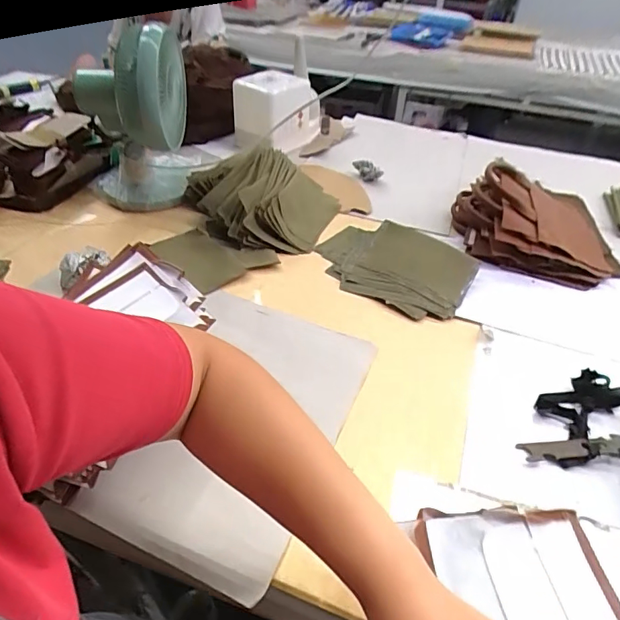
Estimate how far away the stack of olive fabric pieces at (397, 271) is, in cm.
77.7
